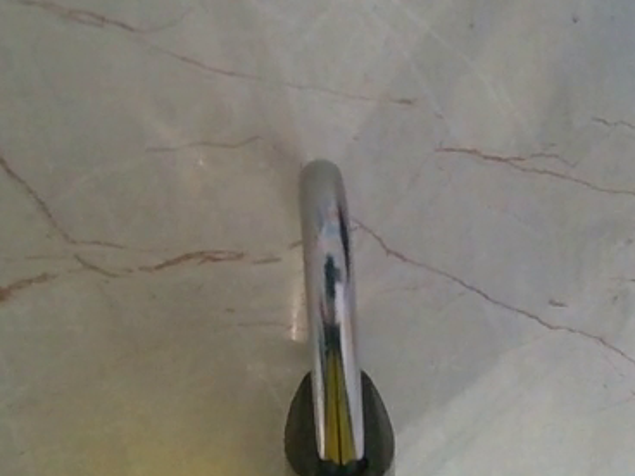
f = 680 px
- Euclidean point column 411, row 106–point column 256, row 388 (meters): 0.043
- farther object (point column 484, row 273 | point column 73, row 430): point column 484, row 273
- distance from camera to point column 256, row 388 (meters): 0.092
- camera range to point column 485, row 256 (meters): 0.103
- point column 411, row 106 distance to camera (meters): 0.088
